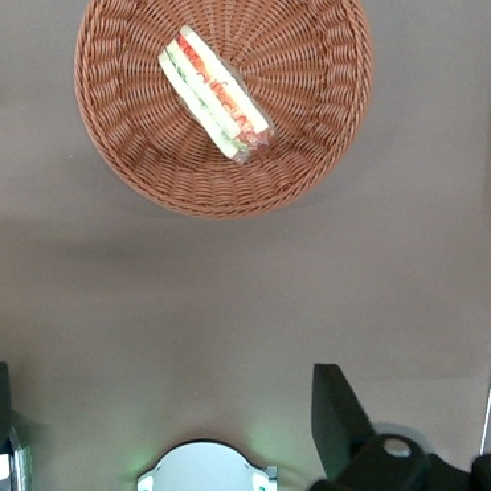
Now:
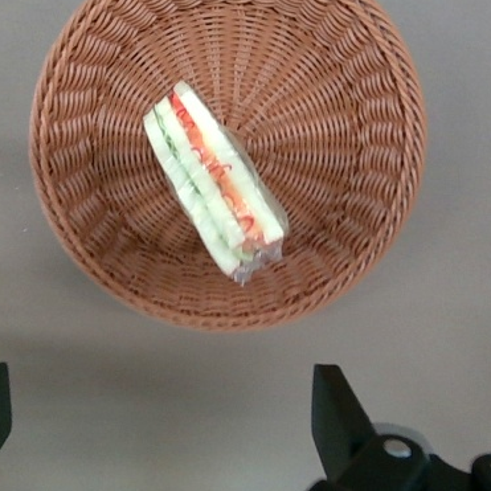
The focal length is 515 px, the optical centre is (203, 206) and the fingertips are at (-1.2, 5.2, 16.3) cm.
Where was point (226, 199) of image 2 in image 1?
[225, 106]
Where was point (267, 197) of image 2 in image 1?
[257, 105]
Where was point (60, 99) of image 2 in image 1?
[95, 46]
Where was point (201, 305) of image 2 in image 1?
[213, 199]
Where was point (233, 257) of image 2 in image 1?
[233, 146]
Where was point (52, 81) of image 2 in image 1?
[89, 32]
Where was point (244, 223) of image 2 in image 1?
[239, 121]
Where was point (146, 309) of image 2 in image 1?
[171, 204]
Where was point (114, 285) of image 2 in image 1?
[146, 187]
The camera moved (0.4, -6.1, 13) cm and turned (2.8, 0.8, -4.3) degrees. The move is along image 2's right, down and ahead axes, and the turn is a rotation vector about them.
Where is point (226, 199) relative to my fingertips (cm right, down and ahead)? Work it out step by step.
In image 1: (225, 106)
Lens distortion: small
With the camera's turn undone = (225, 106) rotated by (-2.8, -0.8, 4.3) degrees = (224, 134)
Shift in y = 134 - 199 = -65 px
Pixels from centre = 134 - 206 = -72 px
Depth = (focal length * move down - pixels from centre * move ahead) / shift = (515 * (-6.1) - (-72) * 13) / (-65) = (-3141.5 - (-936)) / (-65) = -2205.5 / (-65) = 33.9 cm
Right of the camera = (x - centre x) * depth / focal length = (226 - 203) * 33.9 / 515 = 1.5 cm
Down from the camera = (y - centre y) * depth / focal length = (199 - 206) * 33.9 / 515 = -0.5 cm
Offset = (right, down, depth) - fingertips = (1.5, -0.5, 33.9) - (-1.2, 5.2, 16.3) = (2.7, -5.7, 17.6) cm
Would closing now pinch that exact spot? no
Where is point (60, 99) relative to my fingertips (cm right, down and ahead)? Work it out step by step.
In image 1: (95, 46)
Lens distortion: small
With the camera's turn undone = (95, 46) rotated by (-2.8, -0.8, 4.3) degrees = (100, 65)
Shift in x = 100 - 60 = 40 px
Pixels from centre = 100 - 203 = -103 px
Depth = (focal length * move right - pixels from centre * move ahead) / shift = (515 * 0.4 - (-103) * 13) / 40 = (206 - (-1339)) / 40 = 1545 / 40 = 38.6 cm
Right of the camera = (x - centre x) * depth / focal length = (60 - 203) * 38.6 / 515 = -10.7 cm
Down from the camera = (y - centre y) * depth / focal length = (99 - 206) * 38.6 / 515 = -8.0 cm
Offset = (right, down, depth) - fingertips = (-10.7, -8.0, 38.6) - (-1.2, 5.2, 16.3) = (-9.5, -13.2, 22.3) cm
Would closing now pinch that exact spot? no
